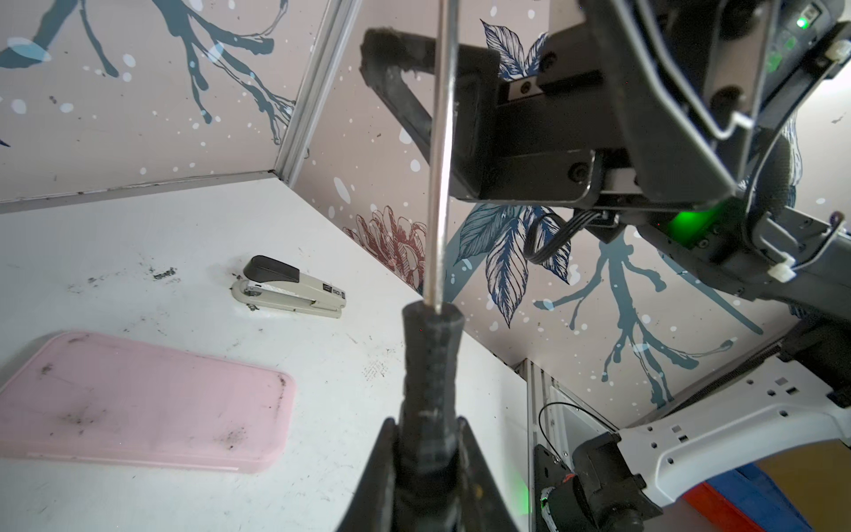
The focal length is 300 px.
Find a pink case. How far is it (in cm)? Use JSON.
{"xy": [107, 400], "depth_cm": 23.9}
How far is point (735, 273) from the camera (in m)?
0.17
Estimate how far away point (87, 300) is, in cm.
30.7
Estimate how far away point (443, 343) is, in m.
0.07
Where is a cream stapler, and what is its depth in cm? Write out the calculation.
Location: (276, 287)
Edge pixels: (244, 275), (340, 311)
Apparent size = sqrt((340 - 244)**2 + (311 - 275)**2) = 103 px
True size ~ 14.3 cm
Distance from the camera = focal length * true size / apparent size = 300 * 14.3 / 103 = 41.7 cm
